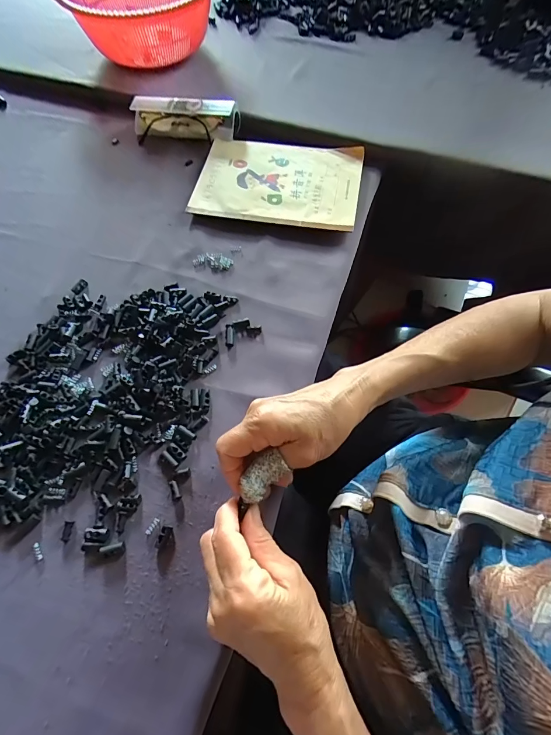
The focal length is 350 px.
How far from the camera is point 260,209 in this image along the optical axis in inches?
17.51

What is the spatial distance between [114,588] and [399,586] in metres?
0.218

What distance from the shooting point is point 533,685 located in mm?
164

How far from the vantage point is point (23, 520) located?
300mm

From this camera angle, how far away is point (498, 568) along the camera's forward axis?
210mm

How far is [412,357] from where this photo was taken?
291 millimetres

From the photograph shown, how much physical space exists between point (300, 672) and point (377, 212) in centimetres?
58.7

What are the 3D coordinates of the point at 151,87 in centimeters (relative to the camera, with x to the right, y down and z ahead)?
(-20.9, -47.1, 59.5)

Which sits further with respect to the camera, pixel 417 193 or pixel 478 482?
pixel 417 193

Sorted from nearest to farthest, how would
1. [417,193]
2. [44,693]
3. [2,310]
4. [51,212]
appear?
[44,693]
[2,310]
[51,212]
[417,193]

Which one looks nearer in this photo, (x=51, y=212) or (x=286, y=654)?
(x=286, y=654)

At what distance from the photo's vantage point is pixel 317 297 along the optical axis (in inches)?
15.63

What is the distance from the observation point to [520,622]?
181mm

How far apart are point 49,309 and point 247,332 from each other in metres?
0.223

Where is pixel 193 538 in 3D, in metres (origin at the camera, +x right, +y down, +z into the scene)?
(-0.068, 0.142, 0.294)

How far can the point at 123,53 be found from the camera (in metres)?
0.567

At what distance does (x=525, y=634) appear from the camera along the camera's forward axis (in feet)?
0.576

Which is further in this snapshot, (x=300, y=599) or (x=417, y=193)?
(x=417, y=193)

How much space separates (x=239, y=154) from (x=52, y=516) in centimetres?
48.0

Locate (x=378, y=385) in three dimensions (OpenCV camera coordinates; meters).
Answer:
(0.080, 0.014, 0.276)

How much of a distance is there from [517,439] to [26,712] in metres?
0.397

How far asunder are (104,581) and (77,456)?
0.350 ft

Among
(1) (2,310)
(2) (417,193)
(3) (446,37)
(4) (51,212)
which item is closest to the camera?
(1) (2,310)
